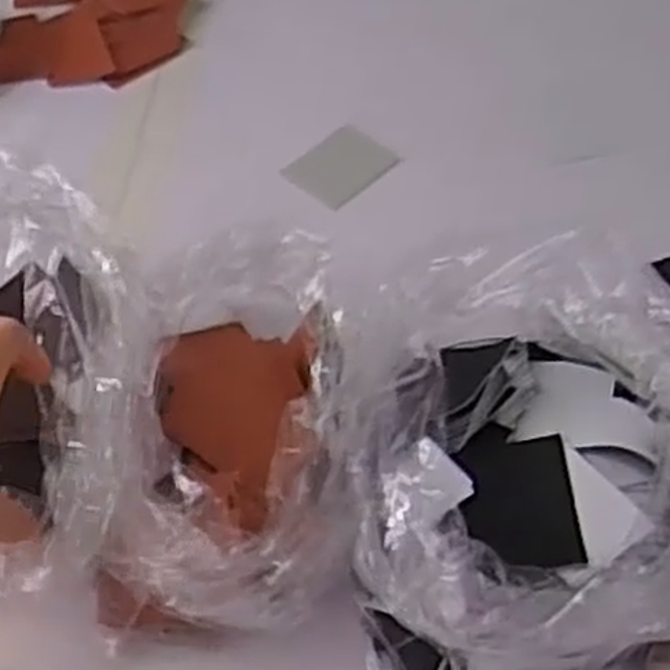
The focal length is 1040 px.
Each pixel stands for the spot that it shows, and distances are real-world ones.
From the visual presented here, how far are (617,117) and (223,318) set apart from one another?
0.340 m

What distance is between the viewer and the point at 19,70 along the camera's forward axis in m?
0.716

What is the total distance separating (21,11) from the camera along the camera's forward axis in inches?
29.54

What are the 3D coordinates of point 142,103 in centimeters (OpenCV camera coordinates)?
(-13.3, -15.7, 72.7)

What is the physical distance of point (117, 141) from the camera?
0.704 metres

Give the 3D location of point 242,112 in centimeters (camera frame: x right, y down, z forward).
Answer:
(-6.5, -15.2, 73.5)

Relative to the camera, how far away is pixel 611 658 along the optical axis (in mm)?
451

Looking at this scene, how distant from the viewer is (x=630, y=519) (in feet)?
1.494

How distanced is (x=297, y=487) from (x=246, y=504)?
36 millimetres

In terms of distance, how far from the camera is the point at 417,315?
52.7 centimetres

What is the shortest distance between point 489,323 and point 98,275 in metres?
0.193

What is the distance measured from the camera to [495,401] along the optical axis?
49.6 centimetres

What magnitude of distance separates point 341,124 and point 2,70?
0.772ft

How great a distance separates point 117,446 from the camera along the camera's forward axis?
1.497 feet

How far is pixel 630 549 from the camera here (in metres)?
0.451

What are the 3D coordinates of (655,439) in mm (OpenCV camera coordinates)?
(141, 47, 475)

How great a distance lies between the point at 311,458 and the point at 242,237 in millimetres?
161

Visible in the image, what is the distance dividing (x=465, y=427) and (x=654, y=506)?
0.086m
